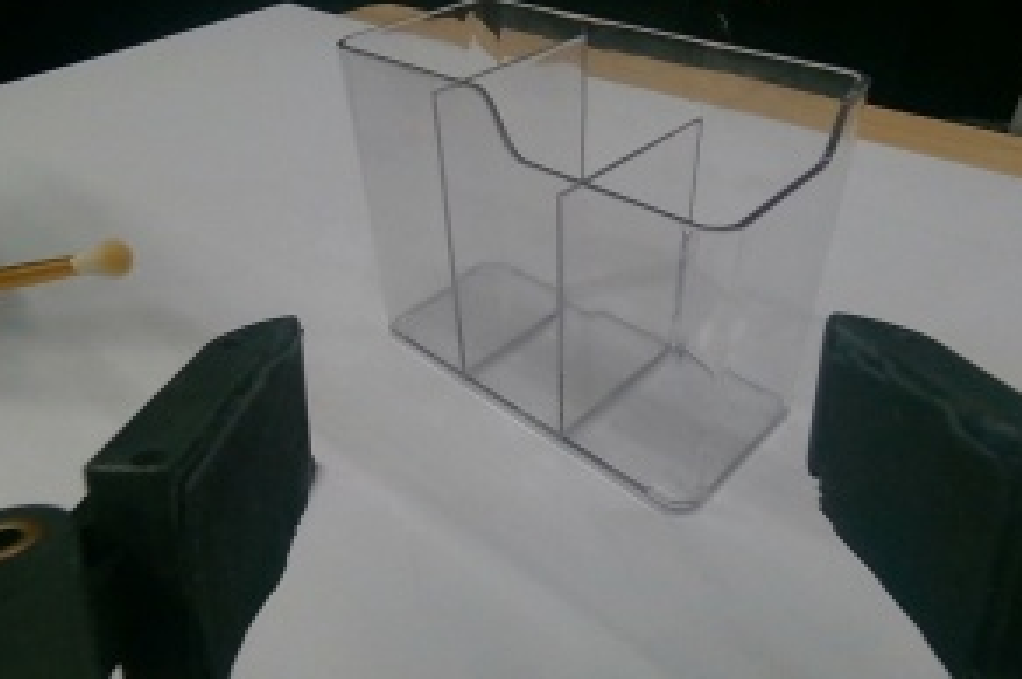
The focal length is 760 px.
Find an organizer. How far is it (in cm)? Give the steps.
Location: (663, 120)
Endpoints: (371, 211), (814, 300)
Apparent span = sqrt((814 - 371)^2 + (300 - 211)^2) = 452 px
Physical span: about 13.0 cm
Distance = focal length * physical span / apparent span = 760 * 13.0 / 452 = 21.9 cm
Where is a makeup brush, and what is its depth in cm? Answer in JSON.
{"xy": [103, 260], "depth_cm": 25.9}
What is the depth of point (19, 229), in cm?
34.5
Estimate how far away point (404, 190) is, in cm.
21.9
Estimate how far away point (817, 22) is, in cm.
181.3
